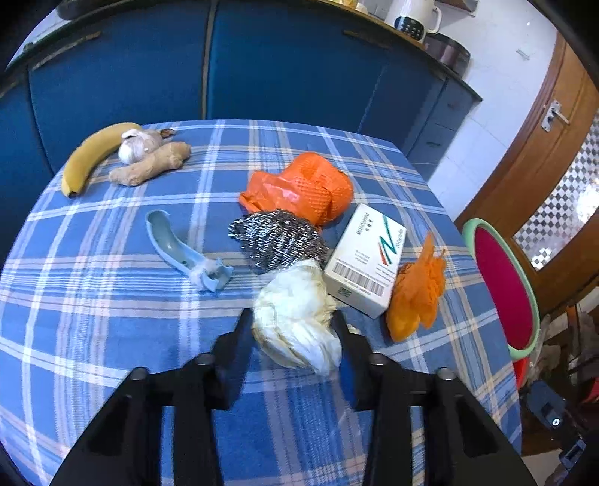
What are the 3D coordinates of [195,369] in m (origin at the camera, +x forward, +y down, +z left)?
(0.070, 0.040, 0.035)

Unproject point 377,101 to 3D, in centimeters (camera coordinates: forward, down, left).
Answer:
(56.0, -47.2, -25.5)

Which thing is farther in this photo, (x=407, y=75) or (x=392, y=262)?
(x=407, y=75)

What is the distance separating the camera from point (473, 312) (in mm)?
175

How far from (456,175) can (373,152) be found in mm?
1102

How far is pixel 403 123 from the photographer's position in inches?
27.18

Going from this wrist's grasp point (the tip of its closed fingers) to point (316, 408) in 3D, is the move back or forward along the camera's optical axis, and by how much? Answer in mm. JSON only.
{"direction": "back", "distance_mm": 19}

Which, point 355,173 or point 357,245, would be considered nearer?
point 357,245

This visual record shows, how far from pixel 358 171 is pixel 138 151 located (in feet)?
0.843

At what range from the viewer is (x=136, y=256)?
0.143 meters

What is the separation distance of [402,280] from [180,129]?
316 mm

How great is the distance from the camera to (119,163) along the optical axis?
20.0 centimetres

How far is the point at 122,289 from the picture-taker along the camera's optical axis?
12.7 centimetres

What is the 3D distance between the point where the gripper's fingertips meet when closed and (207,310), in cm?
5.4

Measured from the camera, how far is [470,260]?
219 millimetres

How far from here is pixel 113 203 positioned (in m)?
0.166

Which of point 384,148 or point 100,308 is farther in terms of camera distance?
point 384,148

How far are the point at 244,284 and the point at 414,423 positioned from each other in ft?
0.508

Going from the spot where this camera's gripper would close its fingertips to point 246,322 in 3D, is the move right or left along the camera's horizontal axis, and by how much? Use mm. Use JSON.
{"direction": "left", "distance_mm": 22}

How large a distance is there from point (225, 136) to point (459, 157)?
1277 mm

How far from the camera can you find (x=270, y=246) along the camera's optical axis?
131 millimetres

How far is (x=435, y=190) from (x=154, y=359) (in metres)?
1.488

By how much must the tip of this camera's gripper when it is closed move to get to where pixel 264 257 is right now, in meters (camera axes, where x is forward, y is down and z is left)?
(0.006, -0.034, 0.017)

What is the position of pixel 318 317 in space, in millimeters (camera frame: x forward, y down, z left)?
(110, 30, -12)

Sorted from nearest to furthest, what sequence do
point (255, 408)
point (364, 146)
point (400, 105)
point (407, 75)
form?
point (255, 408)
point (364, 146)
point (407, 75)
point (400, 105)

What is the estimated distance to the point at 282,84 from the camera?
414mm

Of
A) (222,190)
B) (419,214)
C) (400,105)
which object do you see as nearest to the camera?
(222,190)
